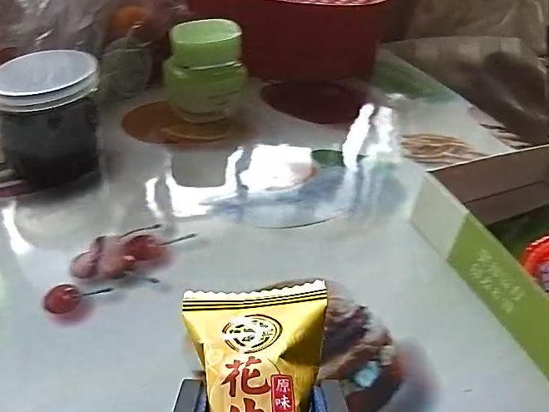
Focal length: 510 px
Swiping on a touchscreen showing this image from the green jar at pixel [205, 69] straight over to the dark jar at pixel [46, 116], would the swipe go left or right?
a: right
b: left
b
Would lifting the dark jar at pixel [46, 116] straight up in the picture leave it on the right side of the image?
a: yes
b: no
b
